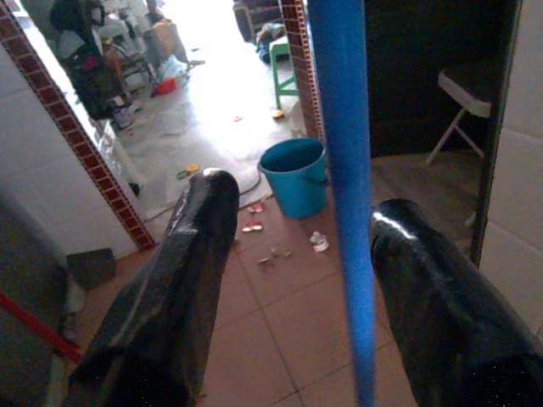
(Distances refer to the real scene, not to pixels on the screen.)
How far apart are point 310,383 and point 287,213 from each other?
25.13 inches

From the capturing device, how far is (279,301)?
1.051 m

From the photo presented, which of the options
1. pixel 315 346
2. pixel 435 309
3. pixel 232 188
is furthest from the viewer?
pixel 315 346

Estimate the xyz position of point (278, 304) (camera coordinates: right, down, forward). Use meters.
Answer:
(0.016, 0.309, 1.041)

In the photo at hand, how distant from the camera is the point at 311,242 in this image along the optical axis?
119.7 centimetres

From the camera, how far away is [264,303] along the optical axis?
1.060 metres

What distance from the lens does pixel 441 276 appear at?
2.65 inches

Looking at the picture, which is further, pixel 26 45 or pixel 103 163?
pixel 103 163

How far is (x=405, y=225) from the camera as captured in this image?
8.4 cm

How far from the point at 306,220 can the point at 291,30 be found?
2.460ft

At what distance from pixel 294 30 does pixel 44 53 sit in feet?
2.825

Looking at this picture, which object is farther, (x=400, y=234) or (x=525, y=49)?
(x=525, y=49)

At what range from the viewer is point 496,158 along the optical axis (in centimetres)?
72.1

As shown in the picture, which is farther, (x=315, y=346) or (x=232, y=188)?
(x=315, y=346)

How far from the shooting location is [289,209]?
1.312 metres

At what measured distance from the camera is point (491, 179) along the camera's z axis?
2.473 ft

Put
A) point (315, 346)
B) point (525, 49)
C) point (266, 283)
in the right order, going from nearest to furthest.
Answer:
point (525, 49) → point (315, 346) → point (266, 283)

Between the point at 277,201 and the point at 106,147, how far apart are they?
0.782m

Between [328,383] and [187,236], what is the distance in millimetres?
901

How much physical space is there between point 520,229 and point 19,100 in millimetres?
1389

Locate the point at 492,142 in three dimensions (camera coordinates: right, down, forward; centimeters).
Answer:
(46.3, -12.7, 72.7)

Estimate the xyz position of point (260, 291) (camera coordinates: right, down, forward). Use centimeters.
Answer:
(-3.9, 28.3, 109.8)

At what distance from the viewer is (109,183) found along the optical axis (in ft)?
4.135
